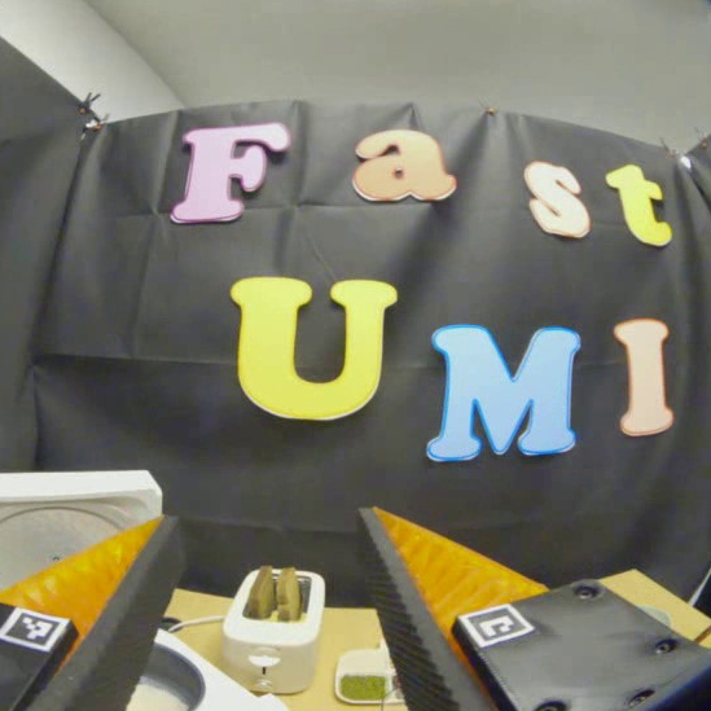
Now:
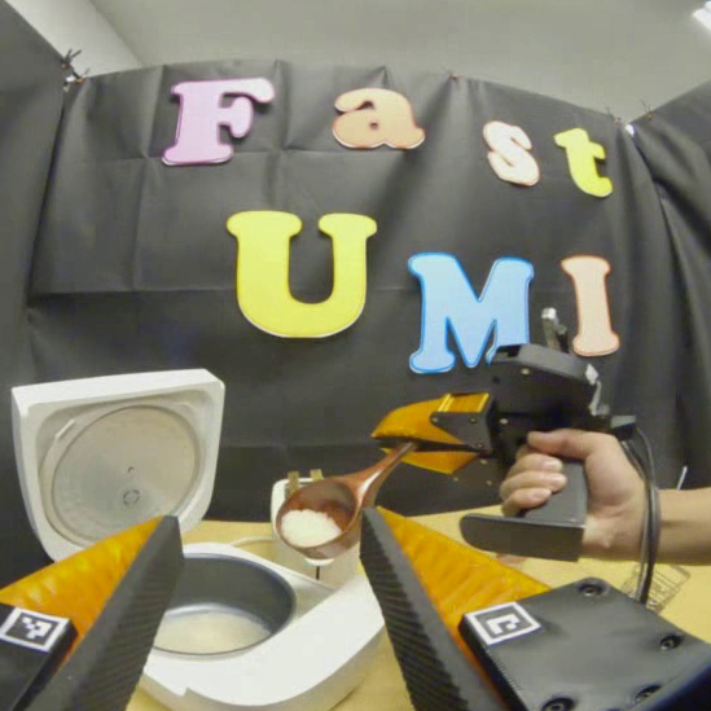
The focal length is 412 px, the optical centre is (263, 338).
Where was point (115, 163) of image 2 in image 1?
[126, 219]
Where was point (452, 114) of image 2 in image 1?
[489, 156]
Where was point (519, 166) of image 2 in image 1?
[567, 214]
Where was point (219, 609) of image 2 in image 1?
[154, 684]
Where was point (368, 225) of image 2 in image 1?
[387, 294]
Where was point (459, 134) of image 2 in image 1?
[496, 179]
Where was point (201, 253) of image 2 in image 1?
[204, 322]
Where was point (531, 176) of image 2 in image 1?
[580, 226]
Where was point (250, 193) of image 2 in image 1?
[260, 255]
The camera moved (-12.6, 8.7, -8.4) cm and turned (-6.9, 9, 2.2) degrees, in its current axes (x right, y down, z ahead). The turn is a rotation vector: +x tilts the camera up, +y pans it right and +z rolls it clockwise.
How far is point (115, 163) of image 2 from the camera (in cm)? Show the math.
Match in image 1: (126, 219)
Lens distortion: too large to triangulate
Depth by eye ~ 96.1 cm
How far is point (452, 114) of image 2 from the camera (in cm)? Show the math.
Match in image 1: (489, 156)
Lens distortion: too large to triangulate
Depth by eye ~ 93.2 cm
